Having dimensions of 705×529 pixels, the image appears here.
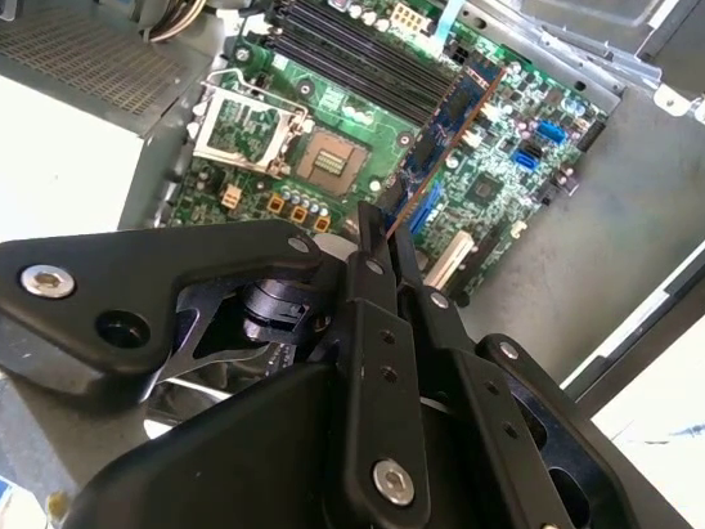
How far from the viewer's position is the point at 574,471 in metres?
0.095

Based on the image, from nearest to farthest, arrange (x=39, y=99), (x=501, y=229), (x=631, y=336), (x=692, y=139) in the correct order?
(x=39, y=99) < (x=631, y=336) < (x=692, y=139) < (x=501, y=229)

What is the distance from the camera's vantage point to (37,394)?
0.066m

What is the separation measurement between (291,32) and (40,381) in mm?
281

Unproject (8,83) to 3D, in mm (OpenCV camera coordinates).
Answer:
(-124, -66, 181)

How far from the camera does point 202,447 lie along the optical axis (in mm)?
63

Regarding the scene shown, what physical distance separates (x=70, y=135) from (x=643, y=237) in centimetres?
29.1

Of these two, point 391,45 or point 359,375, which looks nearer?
point 359,375

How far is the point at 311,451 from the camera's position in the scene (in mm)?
71

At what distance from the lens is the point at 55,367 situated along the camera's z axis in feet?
0.213

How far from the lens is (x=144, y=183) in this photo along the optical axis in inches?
9.65

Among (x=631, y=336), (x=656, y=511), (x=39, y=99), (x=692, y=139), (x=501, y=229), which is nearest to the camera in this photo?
(x=656, y=511)

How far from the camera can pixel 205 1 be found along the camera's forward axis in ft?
0.962

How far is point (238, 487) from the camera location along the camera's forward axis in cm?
6.1

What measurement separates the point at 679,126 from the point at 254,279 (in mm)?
294

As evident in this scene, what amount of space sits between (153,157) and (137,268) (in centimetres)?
17.5

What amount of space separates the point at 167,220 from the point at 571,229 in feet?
0.946

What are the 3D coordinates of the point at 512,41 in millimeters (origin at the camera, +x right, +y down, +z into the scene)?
(103, -144, 323)

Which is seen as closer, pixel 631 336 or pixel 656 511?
pixel 656 511

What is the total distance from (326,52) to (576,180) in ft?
0.638

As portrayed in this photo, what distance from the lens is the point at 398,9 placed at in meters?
0.294

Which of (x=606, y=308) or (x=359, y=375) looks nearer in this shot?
(x=359, y=375)

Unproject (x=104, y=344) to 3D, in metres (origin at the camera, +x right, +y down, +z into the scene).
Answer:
(-0.033, 0.010, 0.067)
